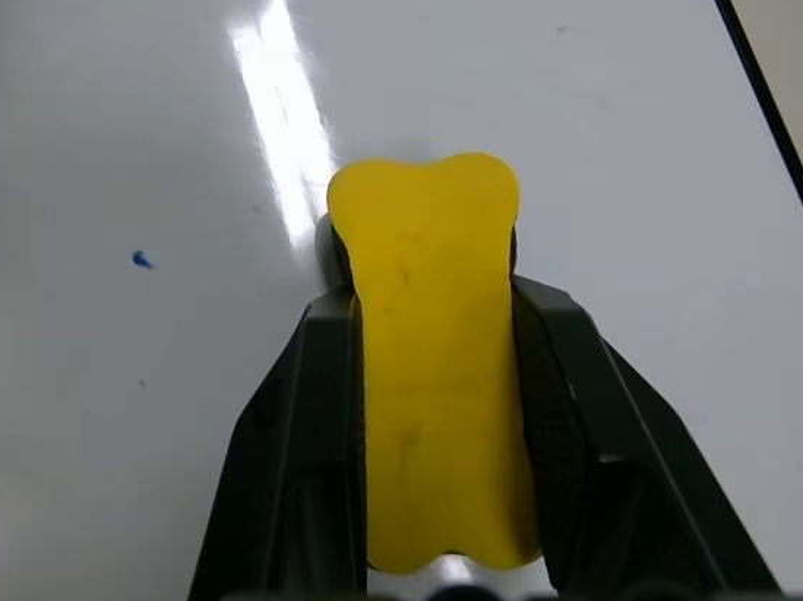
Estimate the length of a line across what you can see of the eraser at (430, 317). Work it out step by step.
True size: about 6.1 cm
Edge pixels: (422, 163), (443, 553)
Size in the image = sqrt((443 - 422)^2 + (553 - 163)^2) = 391 px
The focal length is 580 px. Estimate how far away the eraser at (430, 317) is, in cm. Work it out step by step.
Depth = focal length * true size / size in the image = 580 * 6.1 / 391 = 9.0 cm
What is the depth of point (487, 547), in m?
0.080
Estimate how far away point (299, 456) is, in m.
0.061
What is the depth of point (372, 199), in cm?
9.8
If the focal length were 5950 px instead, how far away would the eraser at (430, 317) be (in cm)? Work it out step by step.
Depth = focal length * true size / size in the image = 5950 * 6.1 / 391 = 92.8 cm
